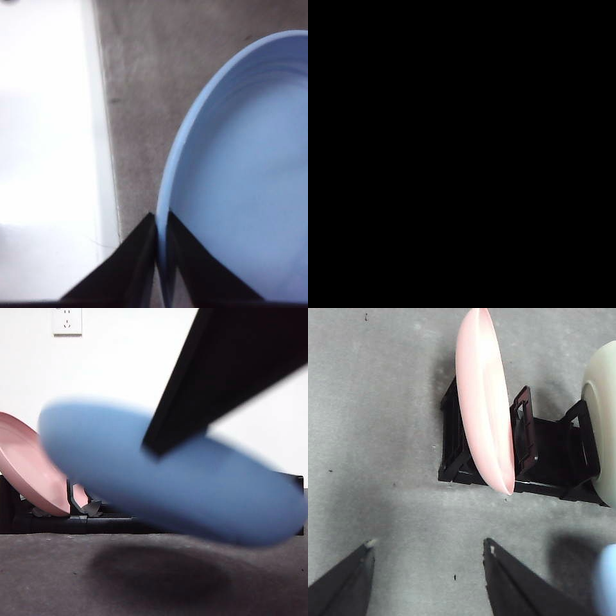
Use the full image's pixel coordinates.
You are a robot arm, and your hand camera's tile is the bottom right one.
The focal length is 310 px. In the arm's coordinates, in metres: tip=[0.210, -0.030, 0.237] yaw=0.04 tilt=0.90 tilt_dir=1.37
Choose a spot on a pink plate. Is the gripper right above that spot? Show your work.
Pink plate: pixel (483, 398)
Spot straight below the gripper: (369, 608)
Offset right in the picture: about 0.061 m
Offset up in the picture: about 0.140 m
Picture right, in the arm's axes = (cos(yaw), sin(yaw)) = (cos(0.04), sin(0.04)) = (0.999, 0.040)
Picture up, in the arm's axes = (-sin(yaw), cos(yaw)) = (-0.040, 0.999)
Move = offset right * picture right + offset up * picture up = 0.061 * (0.999, 0.040) + 0.140 * (-0.040, 0.999) = (0.055, 0.142) m
Target = tip + move = (0.210, -0.030) + (0.055, 0.142) = (0.265, 0.112) m
Distance to move = sqrt(0.055^2 + 0.142^2) = 0.152 m
Lined up (within 0.02 m)? 0.152 >= 0.02, so no
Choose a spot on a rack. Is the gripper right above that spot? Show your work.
Rack: pixel (549, 456)
Spot straight below the gripper: (369, 608)
Offset right in the picture: about 0.226 m
Offset up in the picture: about 0.195 m
Picture right, in the arm's axes = (cos(yaw), sin(yaw)) = (cos(0.04), sin(0.04)) = (0.999, 0.040)
Picture up, in the arm's axes = (-sin(yaw), cos(yaw)) = (-0.040, 0.999)
Move = offset right * picture right + offset up * picture up = 0.226 * (0.999, 0.040) + 0.195 * (-0.040, 0.999) = (0.218, 0.204) m
Target = tip + move = (0.210, -0.030) + (0.218, 0.204) = (0.428, 0.174) m
Distance to move = sqrt(0.218^2 + 0.204^2) = 0.299 m
Lined up (within 0.02 m)? 0.299 >= 0.02, so no
